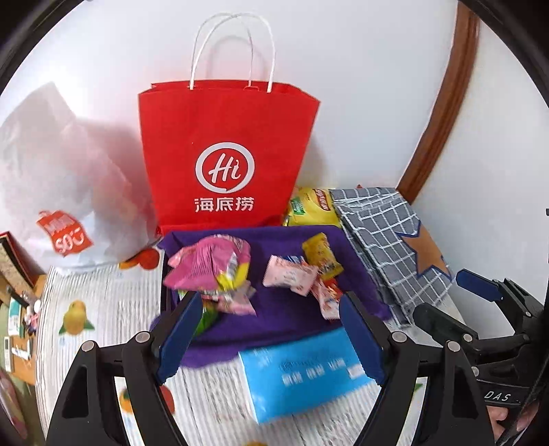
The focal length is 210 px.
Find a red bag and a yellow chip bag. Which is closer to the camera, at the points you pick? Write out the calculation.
Red bag: at (223, 146), depth ≈ 25.3 cm
Yellow chip bag: at (319, 254), depth ≈ 35.0 cm
Comparison: 25.3 < 35.0
Closer to the camera: red bag
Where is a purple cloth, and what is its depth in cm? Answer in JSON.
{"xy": [287, 316], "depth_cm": 30.4}
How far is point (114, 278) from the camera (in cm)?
28.5
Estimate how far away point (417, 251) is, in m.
0.428
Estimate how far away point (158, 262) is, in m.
0.331
